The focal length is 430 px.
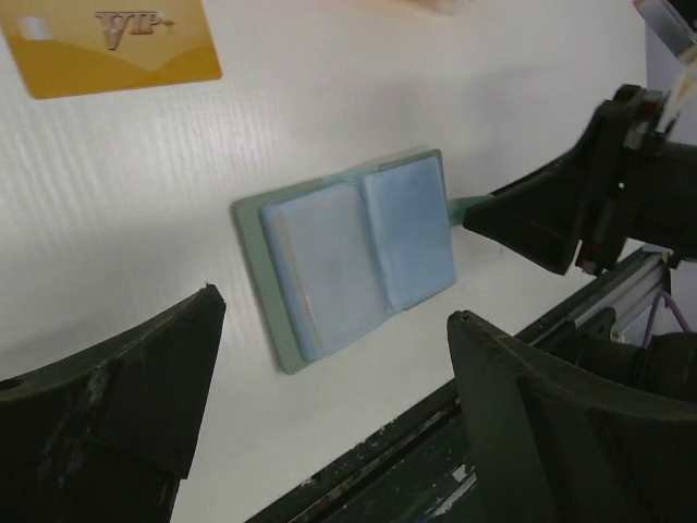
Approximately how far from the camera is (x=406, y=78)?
298 mm

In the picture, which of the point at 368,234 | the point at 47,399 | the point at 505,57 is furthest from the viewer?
the point at 505,57

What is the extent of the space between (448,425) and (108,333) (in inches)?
10.61

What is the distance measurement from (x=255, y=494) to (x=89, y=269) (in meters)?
0.154

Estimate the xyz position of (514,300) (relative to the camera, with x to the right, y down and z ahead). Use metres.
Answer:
(0.154, 0.031, 0.402)

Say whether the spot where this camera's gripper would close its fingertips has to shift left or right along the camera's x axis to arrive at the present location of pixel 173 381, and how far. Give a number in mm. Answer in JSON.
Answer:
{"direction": "left", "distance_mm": 41}

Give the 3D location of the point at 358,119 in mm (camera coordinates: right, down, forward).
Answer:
(5, -95, 274)

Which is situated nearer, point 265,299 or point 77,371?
point 77,371

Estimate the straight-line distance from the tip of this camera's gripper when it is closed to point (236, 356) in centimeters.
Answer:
10.4

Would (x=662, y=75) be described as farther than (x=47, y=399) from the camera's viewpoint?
Yes

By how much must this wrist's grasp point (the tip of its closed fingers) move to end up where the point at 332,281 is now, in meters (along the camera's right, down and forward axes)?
(-0.005, -0.010, 0.107)

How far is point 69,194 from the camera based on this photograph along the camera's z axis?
0.180m

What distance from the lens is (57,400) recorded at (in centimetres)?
7.2

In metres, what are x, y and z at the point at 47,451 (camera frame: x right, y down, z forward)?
(-0.047, 0.029, 0.066)

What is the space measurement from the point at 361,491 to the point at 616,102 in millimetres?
288

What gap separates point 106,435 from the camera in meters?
0.081

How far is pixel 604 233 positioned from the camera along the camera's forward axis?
24.3cm

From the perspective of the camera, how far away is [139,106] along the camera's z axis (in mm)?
195

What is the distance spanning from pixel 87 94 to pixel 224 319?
121 millimetres

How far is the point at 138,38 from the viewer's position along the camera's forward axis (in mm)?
193

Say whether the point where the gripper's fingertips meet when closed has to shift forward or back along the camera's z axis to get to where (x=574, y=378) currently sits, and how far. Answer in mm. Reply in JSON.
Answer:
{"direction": "back", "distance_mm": 65}

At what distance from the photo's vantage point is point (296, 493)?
263mm

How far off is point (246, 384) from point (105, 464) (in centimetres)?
15.8

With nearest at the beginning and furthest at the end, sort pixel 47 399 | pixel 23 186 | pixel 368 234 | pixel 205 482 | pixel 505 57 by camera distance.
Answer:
pixel 47 399 < pixel 23 186 < pixel 205 482 < pixel 368 234 < pixel 505 57

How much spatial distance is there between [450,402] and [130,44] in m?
0.326

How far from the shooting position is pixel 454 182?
33.6cm

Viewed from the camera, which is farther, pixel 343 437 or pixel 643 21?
pixel 643 21
